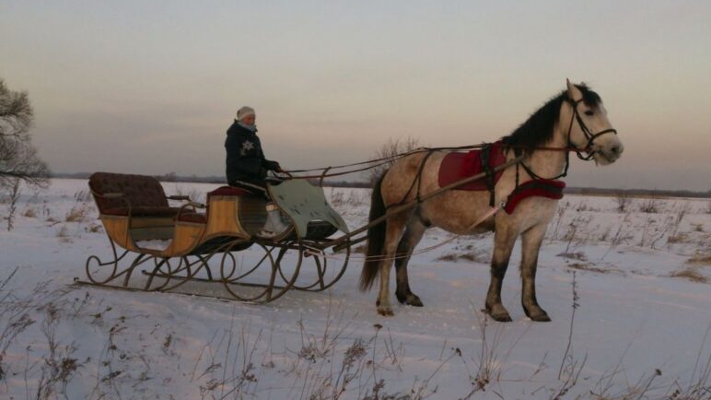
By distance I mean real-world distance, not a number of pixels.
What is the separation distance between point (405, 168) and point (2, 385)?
4.15 metres

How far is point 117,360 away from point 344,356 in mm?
1578

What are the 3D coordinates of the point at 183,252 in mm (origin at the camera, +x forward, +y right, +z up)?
(6096, -1929, -595)

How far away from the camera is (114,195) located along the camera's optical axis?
6120mm

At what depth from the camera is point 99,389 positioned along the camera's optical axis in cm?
318

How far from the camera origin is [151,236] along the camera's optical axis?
6673 millimetres

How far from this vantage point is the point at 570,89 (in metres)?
5.01

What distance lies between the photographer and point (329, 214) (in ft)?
20.4

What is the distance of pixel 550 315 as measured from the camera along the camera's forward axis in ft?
18.7

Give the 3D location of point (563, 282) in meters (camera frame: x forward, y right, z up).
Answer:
(7.63, 2.91, -1.16)

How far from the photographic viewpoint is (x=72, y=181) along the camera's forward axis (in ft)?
192

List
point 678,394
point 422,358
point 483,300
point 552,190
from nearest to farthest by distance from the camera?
point 678,394, point 422,358, point 552,190, point 483,300

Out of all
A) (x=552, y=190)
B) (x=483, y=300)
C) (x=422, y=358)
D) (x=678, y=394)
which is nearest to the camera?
(x=678, y=394)

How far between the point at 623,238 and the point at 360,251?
5883 mm

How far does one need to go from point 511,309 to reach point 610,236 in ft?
28.2

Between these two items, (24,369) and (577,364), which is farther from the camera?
(577,364)

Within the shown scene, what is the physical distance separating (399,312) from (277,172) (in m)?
2.20

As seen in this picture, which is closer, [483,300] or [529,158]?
[529,158]

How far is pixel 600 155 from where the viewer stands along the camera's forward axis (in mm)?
4845

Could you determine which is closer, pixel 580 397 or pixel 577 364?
pixel 580 397

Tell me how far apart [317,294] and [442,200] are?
6.62 ft

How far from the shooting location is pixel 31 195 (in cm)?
2646

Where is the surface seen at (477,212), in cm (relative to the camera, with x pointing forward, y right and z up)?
(541, 121, -12)
